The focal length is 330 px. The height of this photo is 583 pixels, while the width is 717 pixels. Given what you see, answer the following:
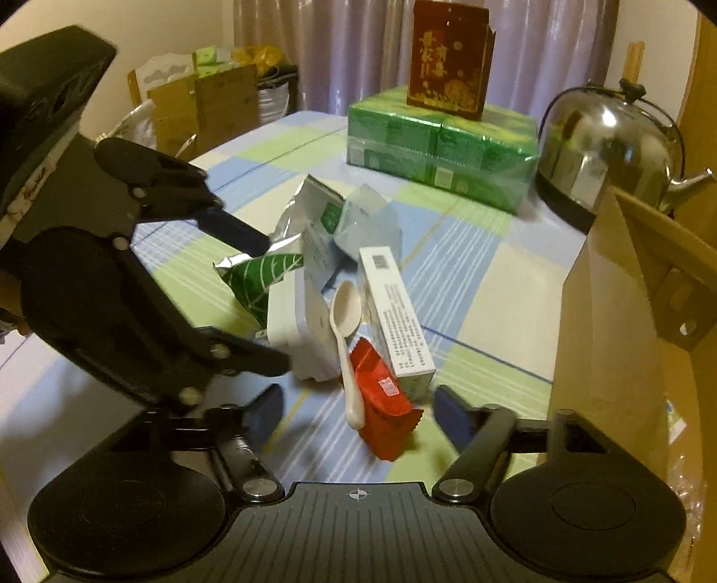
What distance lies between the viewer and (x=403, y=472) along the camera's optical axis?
19.1 cm

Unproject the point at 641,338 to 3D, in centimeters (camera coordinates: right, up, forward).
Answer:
(13.1, -1.3, 11.3)

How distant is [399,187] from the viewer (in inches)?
16.73

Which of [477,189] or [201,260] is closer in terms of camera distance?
[201,260]

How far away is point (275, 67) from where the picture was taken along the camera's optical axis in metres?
1.177

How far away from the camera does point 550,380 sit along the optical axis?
236mm

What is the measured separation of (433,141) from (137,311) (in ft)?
1.281

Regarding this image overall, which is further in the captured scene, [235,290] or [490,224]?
[490,224]

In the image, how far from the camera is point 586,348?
0.607 ft

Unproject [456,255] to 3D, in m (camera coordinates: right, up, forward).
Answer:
(0.103, 0.057, 0.334)

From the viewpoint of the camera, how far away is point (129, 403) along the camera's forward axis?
0.679ft

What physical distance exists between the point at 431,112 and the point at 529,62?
998 millimetres

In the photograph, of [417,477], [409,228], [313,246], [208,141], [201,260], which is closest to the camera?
[417,477]

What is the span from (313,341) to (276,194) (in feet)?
0.901

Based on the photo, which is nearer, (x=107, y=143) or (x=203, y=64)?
(x=107, y=143)

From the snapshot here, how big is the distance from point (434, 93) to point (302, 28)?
51.49 inches

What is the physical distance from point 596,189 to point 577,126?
9.3 centimetres

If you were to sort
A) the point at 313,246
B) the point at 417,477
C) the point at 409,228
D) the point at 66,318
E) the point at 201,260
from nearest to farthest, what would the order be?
the point at 66,318
the point at 417,477
the point at 313,246
the point at 201,260
the point at 409,228

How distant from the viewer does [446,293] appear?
11.69 inches

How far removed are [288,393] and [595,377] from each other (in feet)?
0.644

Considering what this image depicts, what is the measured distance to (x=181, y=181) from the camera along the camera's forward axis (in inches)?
6.54

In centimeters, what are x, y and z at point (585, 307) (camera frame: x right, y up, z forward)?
(17.4, 0.3, 21.4)

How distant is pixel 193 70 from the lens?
3.518 feet
